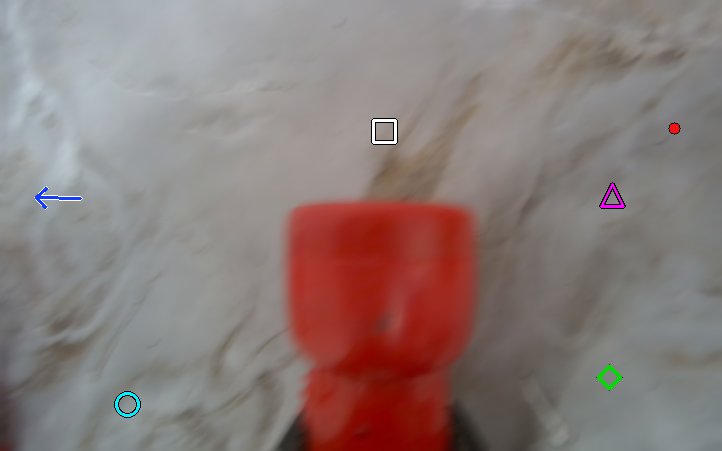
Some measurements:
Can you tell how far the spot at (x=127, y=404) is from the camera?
Roughly 0.131 m

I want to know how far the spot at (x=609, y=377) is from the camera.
Roughly 0.081 m

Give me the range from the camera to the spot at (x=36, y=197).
Roughly 0.155 m

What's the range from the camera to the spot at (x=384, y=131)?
Roughly 0.106 m

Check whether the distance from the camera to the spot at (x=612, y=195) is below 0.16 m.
Yes

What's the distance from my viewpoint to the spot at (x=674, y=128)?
Roughly 0.081 m

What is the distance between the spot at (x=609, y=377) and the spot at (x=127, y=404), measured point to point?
Roughly 0.175 m

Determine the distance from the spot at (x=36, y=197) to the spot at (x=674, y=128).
Roughly 0.246 m

